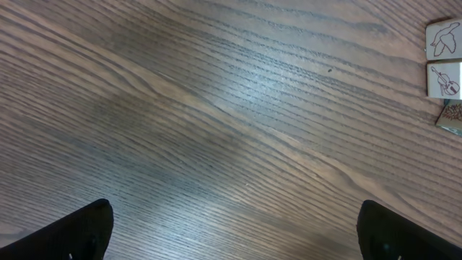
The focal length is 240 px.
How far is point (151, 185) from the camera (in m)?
0.198
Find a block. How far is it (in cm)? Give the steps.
Pixel: (443, 32)
Edge pixels: (443, 21), (443, 58)
Size in pixels = 58 − 21 = 37 px
Physical size ≈ 2.9 cm
Depth = focal length × physical size ÷ size in pixels = 240 × 2.9 ÷ 37 = 18.8 cm
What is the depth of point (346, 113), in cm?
20.7
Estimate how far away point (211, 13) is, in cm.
17.5
